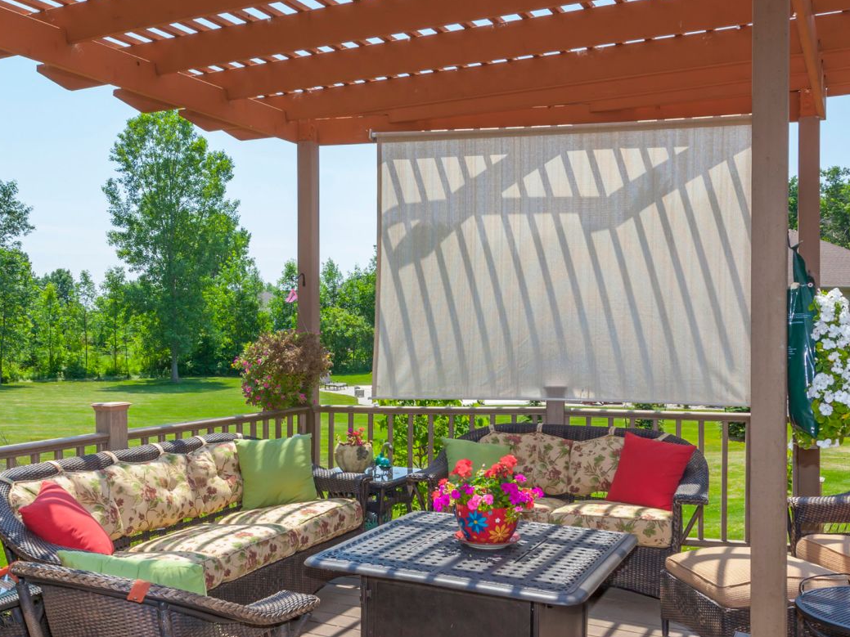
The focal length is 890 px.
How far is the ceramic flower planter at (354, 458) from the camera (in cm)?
582.0
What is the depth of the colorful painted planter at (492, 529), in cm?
391.6
